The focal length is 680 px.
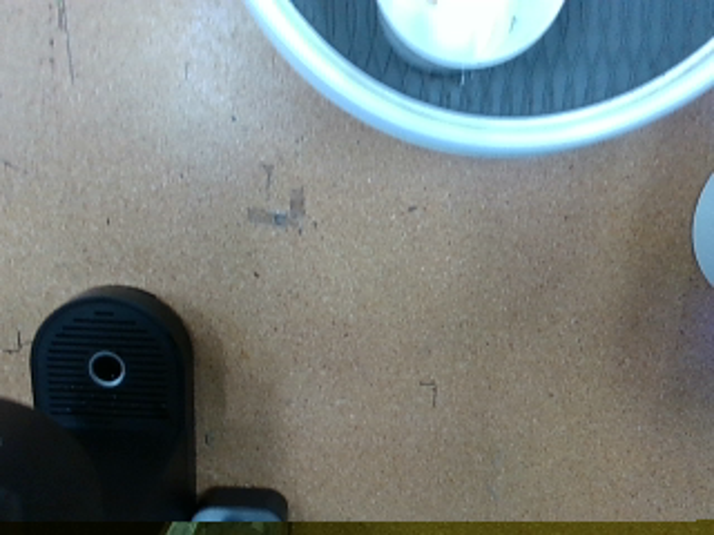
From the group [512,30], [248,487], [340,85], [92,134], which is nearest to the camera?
[512,30]

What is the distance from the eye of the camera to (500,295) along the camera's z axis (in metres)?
0.545

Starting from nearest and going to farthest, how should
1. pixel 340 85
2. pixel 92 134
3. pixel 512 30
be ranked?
1. pixel 512 30
2. pixel 340 85
3. pixel 92 134

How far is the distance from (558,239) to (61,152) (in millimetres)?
386

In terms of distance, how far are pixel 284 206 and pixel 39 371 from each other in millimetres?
228

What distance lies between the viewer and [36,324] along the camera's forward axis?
55.3cm

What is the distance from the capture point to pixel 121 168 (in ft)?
1.711

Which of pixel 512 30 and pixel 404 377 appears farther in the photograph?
pixel 404 377

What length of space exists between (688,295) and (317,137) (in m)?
0.316

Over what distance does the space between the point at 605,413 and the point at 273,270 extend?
29.9 cm

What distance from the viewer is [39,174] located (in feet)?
1.717

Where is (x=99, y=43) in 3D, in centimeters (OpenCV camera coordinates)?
(-19.5, -16.2, 49.9)

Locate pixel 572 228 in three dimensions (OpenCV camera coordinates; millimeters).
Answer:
(158, -29, 531)

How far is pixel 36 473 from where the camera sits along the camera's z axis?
1.073 feet

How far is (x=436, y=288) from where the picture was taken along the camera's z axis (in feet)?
1.784

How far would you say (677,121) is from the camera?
0.510 meters

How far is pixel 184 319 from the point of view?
55.2 centimetres

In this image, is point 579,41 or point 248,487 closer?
point 579,41

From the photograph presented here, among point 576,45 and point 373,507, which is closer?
point 576,45

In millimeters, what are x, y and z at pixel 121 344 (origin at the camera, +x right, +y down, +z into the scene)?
(-189, 60, 525)

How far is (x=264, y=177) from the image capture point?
0.522 m

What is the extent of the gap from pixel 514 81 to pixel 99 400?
39.9cm

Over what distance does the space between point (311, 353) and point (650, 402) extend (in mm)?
283
